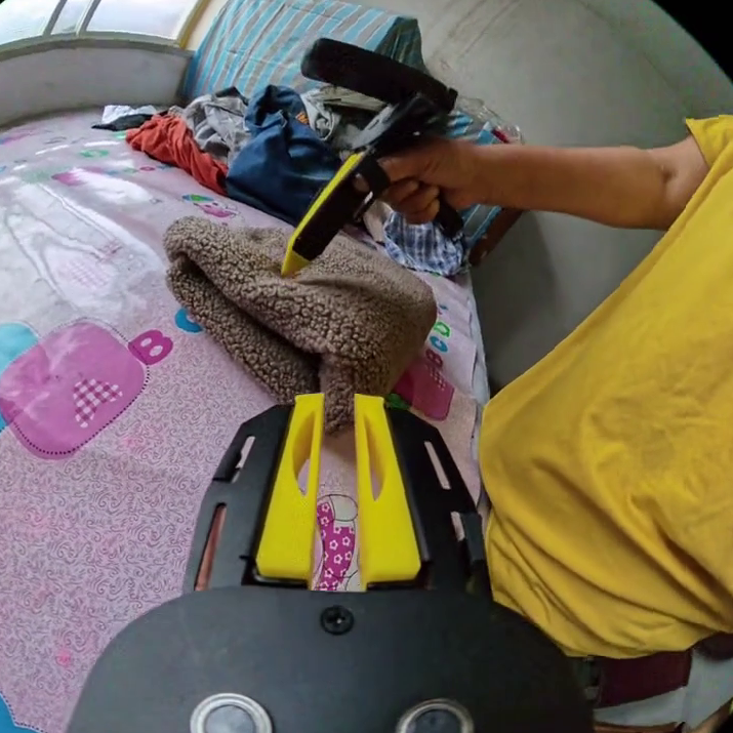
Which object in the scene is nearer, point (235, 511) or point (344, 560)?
point (235, 511)

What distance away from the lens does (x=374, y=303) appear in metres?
0.308

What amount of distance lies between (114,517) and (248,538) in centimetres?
18.2

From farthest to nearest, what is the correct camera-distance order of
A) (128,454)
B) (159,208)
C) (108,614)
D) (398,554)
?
(159,208) > (128,454) > (108,614) > (398,554)

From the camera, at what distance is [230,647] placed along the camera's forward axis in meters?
0.032

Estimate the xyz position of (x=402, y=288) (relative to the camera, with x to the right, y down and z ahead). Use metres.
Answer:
(0.050, -0.106, 0.387)

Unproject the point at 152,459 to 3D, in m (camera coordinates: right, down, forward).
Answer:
(-0.170, 0.071, 0.180)

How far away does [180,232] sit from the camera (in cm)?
24.1

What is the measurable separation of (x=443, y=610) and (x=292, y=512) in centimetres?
4.5

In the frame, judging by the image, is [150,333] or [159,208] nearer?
[150,333]

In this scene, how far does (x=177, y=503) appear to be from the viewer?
0.172 m

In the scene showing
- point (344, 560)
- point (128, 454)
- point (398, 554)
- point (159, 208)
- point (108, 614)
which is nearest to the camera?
point (398, 554)

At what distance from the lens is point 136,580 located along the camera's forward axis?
0.118 m

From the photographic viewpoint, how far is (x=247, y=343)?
0.266 meters

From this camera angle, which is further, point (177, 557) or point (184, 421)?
point (184, 421)

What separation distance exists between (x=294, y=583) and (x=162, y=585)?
0.173 meters

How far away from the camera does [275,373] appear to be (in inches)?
10.52

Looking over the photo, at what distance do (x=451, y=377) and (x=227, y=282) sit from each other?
0.415 meters

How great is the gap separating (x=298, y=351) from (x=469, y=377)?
1.310 feet

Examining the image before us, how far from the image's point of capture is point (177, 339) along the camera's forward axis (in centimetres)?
26.6

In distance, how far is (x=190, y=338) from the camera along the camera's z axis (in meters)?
0.275

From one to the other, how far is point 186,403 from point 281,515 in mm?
216

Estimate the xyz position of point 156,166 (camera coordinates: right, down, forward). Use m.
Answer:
(-0.521, -0.552, 0.527)
